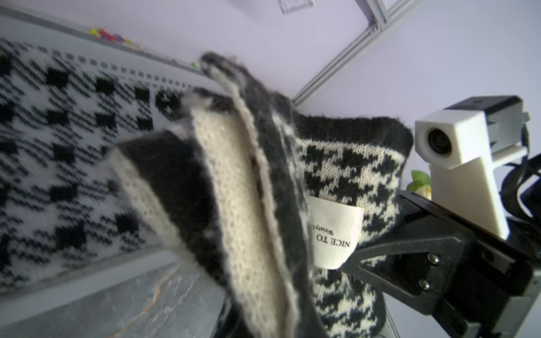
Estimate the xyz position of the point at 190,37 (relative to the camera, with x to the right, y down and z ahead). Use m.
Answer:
(-0.196, -0.290, 0.454)

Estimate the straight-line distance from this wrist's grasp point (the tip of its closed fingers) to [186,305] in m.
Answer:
0.27

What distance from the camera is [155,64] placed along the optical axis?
282mm

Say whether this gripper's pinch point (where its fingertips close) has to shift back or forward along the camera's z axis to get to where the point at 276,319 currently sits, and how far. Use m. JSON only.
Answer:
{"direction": "back", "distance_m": 0.040}

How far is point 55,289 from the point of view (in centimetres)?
14.6

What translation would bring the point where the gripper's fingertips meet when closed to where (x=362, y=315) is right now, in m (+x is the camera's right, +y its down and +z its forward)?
(0.059, 0.040, 0.028)

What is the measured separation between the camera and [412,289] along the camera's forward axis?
0.12 m

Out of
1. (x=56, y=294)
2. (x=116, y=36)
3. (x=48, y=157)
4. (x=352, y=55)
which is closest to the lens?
(x=56, y=294)

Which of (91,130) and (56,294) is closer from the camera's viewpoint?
(56,294)

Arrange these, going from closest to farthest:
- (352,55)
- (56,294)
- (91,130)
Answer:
(56,294) < (91,130) < (352,55)

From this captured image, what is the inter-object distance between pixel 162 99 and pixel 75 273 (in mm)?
215

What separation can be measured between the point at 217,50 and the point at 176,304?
0.53 metres

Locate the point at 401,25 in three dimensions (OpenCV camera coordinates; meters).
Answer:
(0.406, -0.414, 0.591)

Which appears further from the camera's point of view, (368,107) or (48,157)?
(368,107)

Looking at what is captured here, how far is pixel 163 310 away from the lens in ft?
0.87

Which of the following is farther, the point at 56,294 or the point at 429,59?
the point at 429,59

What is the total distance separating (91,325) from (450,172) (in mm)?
377

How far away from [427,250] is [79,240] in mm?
256

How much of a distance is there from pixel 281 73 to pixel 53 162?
0.64 meters

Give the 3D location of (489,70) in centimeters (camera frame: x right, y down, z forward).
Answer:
(56.1, -23.2, 48.8)

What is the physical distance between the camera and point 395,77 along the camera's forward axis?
2.009ft

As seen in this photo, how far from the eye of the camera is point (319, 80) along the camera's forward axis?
75.7 cm

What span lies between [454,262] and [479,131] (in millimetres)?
71

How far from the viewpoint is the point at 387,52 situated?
620 mm

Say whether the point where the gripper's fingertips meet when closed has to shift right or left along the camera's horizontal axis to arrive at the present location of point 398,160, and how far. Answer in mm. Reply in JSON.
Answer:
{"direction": "right", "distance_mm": 66}

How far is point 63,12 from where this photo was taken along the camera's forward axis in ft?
1.09

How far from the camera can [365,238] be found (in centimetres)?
11.1
